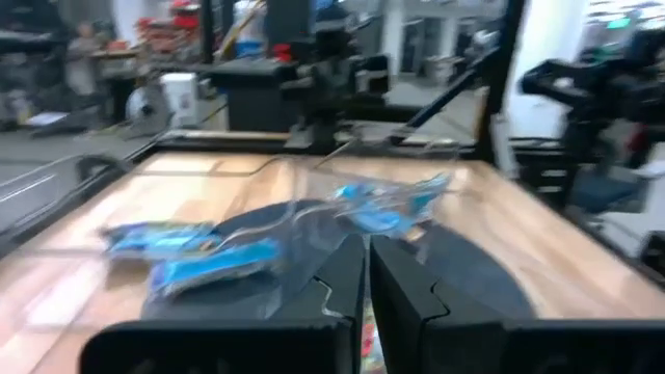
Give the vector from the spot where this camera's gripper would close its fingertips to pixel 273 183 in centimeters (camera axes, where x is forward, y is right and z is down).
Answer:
(38.3, -10.0, -2.9)

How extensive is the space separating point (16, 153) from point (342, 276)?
10.220 ft

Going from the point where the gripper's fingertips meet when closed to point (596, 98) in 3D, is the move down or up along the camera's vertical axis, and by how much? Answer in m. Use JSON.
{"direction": "up", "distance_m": 0.220}

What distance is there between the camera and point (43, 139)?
2.503 meters

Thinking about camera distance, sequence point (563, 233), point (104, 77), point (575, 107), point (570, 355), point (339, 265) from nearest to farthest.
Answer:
point (570, 355) → point (339, 265) → point (563, 233) → point (575, 107) → point (104, 77)

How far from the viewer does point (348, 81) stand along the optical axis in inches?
19.63

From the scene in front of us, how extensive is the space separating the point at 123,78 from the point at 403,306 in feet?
12.684

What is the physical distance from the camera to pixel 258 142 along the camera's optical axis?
0.650 meters

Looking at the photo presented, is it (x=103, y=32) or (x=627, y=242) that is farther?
(x=103, y=32)

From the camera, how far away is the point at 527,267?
358mm

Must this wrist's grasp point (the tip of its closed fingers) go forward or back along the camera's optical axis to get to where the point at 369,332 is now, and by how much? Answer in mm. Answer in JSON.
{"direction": "forward", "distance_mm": 129}

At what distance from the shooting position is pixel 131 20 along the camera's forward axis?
10.523 feet

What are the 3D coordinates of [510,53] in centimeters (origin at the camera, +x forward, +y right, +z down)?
(65.3, 34.3, -26.8)

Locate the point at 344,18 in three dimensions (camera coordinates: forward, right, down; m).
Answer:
(0.494, 0.013, -0.254)

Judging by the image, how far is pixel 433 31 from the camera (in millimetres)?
3311

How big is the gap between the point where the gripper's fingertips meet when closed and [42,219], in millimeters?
413

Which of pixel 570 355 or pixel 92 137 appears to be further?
pixel 92 137

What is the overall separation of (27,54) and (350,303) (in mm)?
4177

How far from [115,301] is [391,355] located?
28.6cm

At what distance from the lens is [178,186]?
0.476 m

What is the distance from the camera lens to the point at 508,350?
0.116 ft

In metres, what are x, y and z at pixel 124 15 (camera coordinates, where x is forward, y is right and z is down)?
(3.183, -2.023, -1.678)

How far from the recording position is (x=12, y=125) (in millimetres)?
2747

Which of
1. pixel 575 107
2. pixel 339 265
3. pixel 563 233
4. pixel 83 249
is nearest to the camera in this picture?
pixel 339 265

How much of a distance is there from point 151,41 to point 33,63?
3.286 feet

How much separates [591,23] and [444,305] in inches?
146.88

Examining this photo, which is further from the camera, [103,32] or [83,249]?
[103,32]
